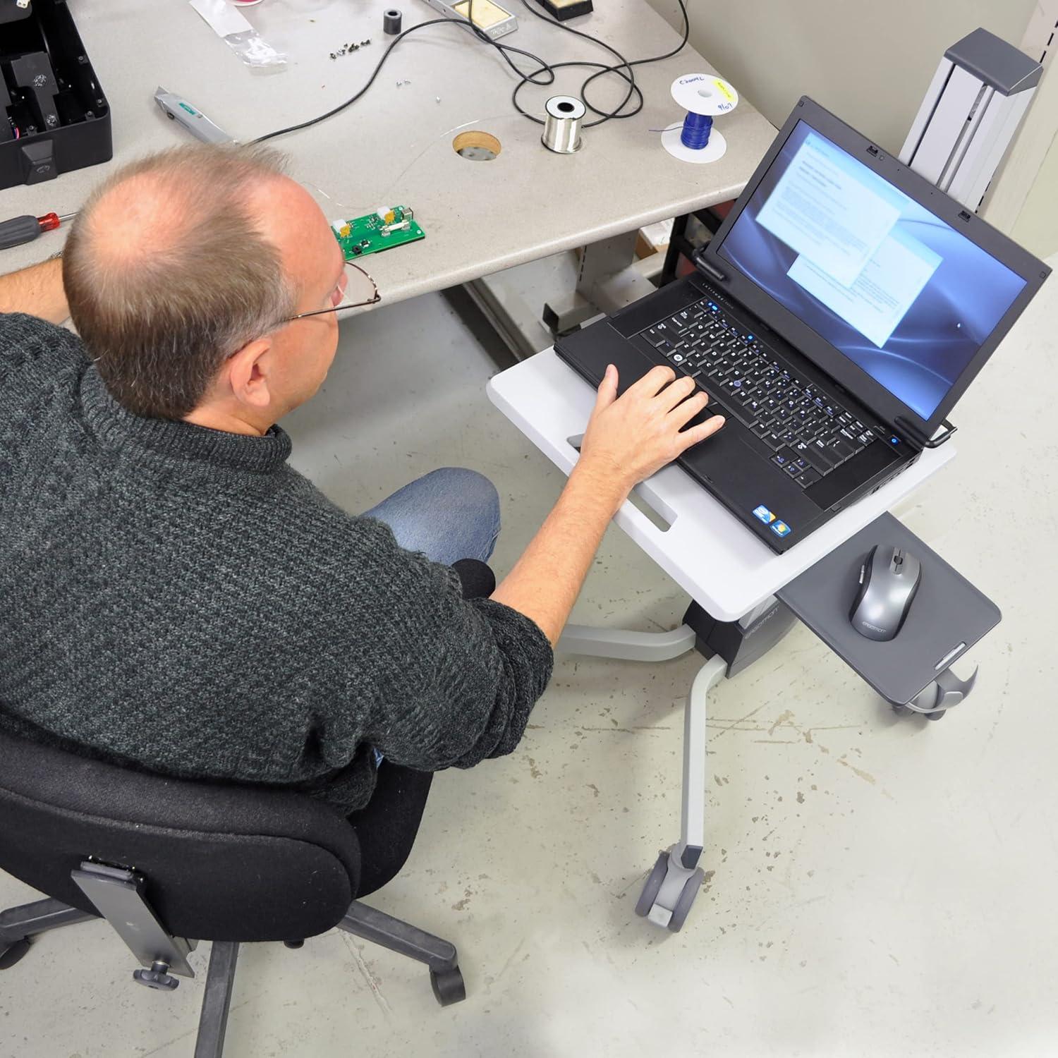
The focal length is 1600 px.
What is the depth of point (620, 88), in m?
2.061
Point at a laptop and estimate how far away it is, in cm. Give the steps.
Position in the image: (821, 326)
Opposite edges: (685, 470), (948, 199)
Size in pixels = √((948 - 685)² + (470 - 199)²) = 378 px
Real size ≈ 39.9 cm
Distance from the camera = focal length × real size / size in pixels = 1600 × 39.9 / 378 = 168.9 cm
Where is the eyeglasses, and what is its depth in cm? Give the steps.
Position in the image: (345, 288)
Opposite edges: (281, 323), (374, 281)
Size in pixels = √((374 - 281)² + (323 - 281)²) = 102 px
Real size ≈ 10.0 cm
Distance from the camera = focal length × real size / size in pixels = 1600 × 10.0 / 102 = 156.9 cm
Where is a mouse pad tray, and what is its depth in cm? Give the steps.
Position in the image: (924, 622)
Opposite edges: (793, 580), (975, 641)
Size in pixels = √((975 - 793)² + (641 - 580)²) = 192 px
Real size ≈ 22.0 cm
Distance from the camera = focal length × real size / size in pixels = 1600 × 22.0 / 192 = 183.3 cm
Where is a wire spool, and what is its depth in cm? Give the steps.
Position in the image: (700, 118)
Opposite edges: (690, 161), (709, 74)
Size in pixels = √((709 - 690)² + (161 - 74)²) = 89 px
Real size ≈ 10.8 cm
Distance from the camera = focal length × real size / size in pixels = 1600 × 10.8 / 89 = 194.2 cm
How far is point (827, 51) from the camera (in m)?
1.945
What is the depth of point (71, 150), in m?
1.835
